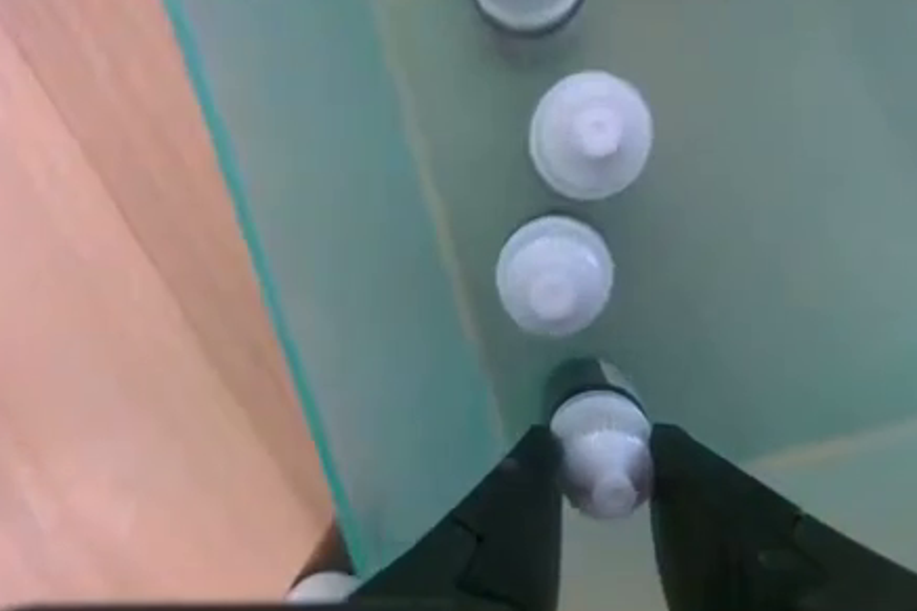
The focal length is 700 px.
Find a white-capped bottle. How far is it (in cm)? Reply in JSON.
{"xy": [594, 116], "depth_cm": 8.8}
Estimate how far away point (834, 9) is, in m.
0.120
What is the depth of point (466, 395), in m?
0.139
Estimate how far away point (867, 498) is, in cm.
14.2
